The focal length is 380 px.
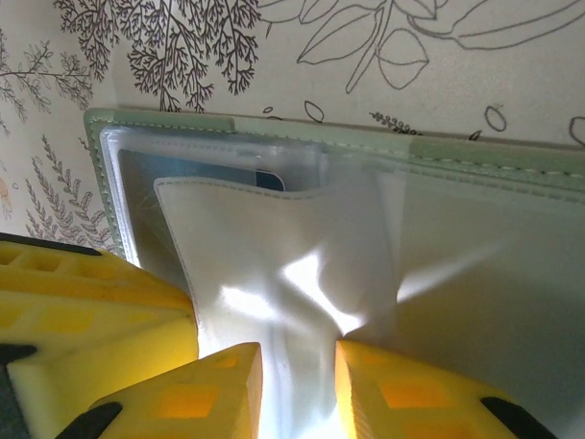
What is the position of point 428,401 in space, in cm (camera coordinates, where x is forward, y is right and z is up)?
(6.6, 2.4, -3.2)

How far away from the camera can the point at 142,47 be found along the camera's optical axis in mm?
101

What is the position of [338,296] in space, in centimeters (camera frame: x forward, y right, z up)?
(8.5, 1.0, -1.7)

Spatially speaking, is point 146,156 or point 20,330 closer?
point 20,330

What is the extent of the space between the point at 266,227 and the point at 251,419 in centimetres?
4.0

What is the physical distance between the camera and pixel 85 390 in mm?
71

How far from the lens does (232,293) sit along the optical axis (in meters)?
0.100

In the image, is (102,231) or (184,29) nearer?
(184,29)

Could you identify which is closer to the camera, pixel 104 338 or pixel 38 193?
pixel 104 338

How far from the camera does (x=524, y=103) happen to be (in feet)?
0.191

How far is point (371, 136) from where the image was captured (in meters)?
0.073

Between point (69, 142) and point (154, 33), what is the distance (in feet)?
0.224

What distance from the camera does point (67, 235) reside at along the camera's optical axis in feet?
0.565

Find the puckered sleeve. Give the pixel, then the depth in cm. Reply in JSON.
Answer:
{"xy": [302, 265], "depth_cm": 8.5}

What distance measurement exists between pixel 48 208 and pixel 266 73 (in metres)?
0.144

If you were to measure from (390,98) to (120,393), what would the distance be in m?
0.073

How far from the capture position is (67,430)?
5.6 cm

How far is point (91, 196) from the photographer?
146 mm
